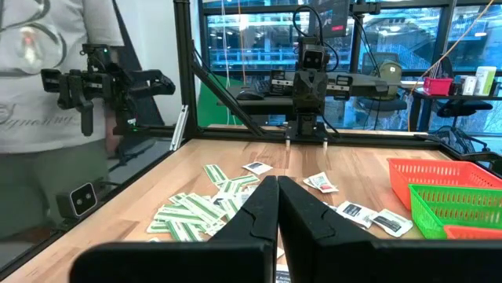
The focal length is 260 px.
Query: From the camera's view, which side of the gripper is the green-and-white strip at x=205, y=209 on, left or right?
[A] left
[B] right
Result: [A]
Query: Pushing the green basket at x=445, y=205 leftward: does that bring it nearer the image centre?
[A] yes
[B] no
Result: [A]
